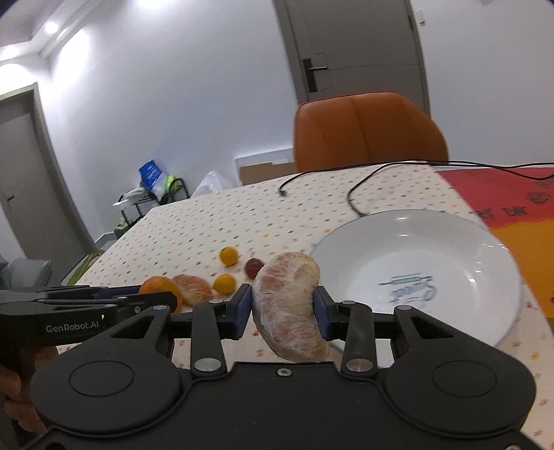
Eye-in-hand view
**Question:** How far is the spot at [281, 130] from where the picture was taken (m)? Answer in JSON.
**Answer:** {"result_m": 1.666}

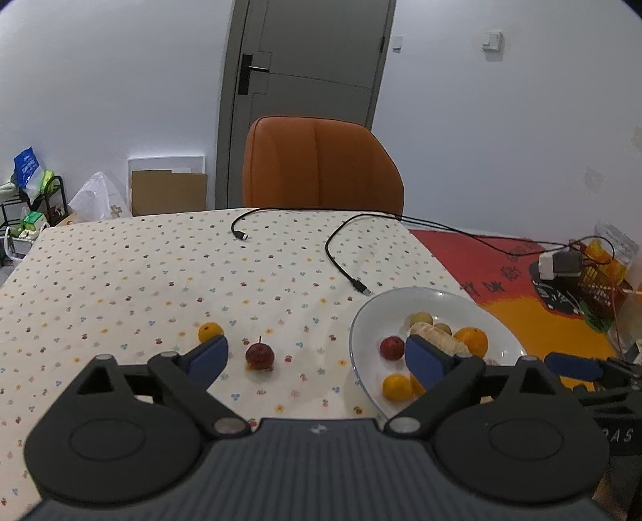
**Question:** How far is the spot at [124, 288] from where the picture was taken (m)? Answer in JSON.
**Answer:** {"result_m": 0.306}

